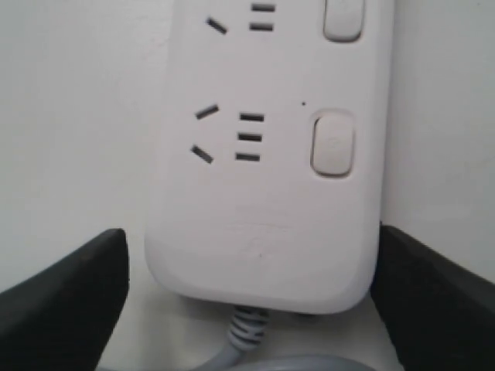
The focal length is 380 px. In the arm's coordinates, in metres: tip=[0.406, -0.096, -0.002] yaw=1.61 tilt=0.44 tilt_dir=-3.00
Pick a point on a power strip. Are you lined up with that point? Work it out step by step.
Power strip: pixel (265, 214)
Where the gripper would land: (251, 269)
Gap right in the image ≈ 0.004 m
Gap up in the image ≈ 0.017 m
Image right, in the arm's axes = (cos(yaw), sin(yaw)) = (cos(1.61), sin(1.61)) = (-0.039, 0.999)
Image up, in the arm's axes = (-sin(yaw), cos(yaw)) = (-0.999, -0.039)
Move = gap right × image right + gap up × image up = 0.004 × (-0.039, 0.999) + 0.017 × (-0.999, -0.039) = (-0.017, 0.003) m
Target = tip + move = (0.406, -0.096) + (-0.017, 0.003) = (0.389, -0.093) m
Length of the move = √((-0.017)² + 0.003²) = 0.017 m
Lined up (within 0.02 m)? 0.017 < 0.02, so yes
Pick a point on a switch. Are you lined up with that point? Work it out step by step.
Switch: pixel (344, 15)
Where the gripper would land: (251, 269)
Gap right in the image ≈ 0.028 m
Gap up in the image ≈ 0.078 m
Image right, in the arm's axes = (cos(yaw), sin(yaw)) = (cos(1.61), sin(1.61)) = (-0.039, 0.999)
Image up, in the arm's axes = (-sin(yaw), cos(yaw)) = (-0.999, -0.039)
Move = gap right × image right + gap up × image up = 0.028 × (-0.039, 0.999) + 0.078 × (-0.999, -0.039) = (-0.079, 0.025) m
Target = tip + move = (0.406, -0.096) + (-0.079, 0.025) = (0.327, -0.071) m
Length of the move = √((-0.079)² + 0.025²) = 0.083 m
Lined up (within 0.02 m)? 0.083 ≥ 0.02, so no
